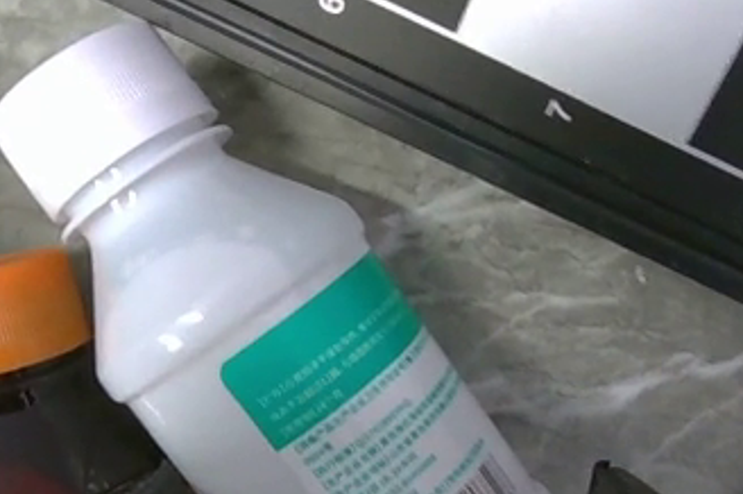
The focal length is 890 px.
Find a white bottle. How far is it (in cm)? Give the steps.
Location: (259, 336)
Endpoints: (156, 439), (377, 258)
Span in pixels = √((377 - 156)² + (439 - 258)²) = 286 px
True span ≈ 4.1 cm
Distance = focal length × true span / span in pixels = 890 × 4.1 / 286 = 12.8 cm
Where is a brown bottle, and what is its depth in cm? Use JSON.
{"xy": [28, 443], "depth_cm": 13.6}
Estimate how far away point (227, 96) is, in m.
0.151
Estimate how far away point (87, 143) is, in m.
0.120
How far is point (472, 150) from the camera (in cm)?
12.8
